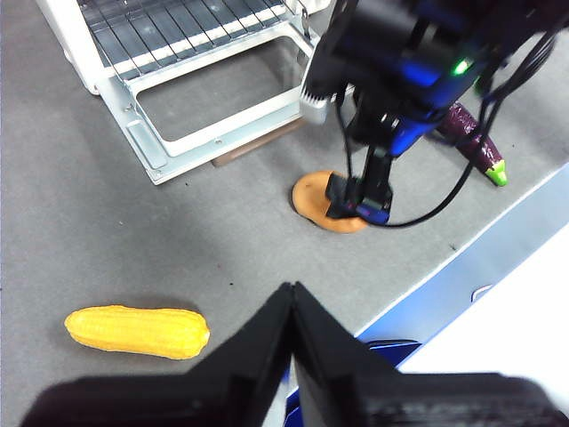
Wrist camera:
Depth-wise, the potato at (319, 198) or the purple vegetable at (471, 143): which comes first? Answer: potato
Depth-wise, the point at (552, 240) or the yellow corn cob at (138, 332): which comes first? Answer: yellow corn cob at (138, 332)
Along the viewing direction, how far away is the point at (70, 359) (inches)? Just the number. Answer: 15.7
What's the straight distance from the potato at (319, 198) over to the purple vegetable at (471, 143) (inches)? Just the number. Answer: 9.0
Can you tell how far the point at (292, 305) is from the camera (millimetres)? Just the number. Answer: 112
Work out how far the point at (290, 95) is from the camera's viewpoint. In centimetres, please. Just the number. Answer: 49.9
